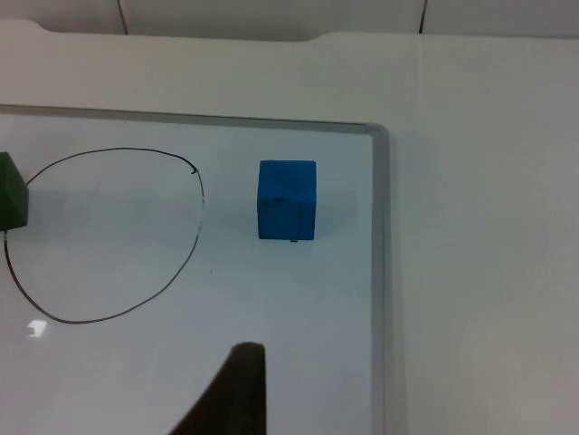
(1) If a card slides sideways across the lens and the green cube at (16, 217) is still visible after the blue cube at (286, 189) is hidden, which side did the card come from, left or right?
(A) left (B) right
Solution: (B) right
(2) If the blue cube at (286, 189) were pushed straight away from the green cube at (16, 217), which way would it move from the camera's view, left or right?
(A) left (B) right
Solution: (B) right
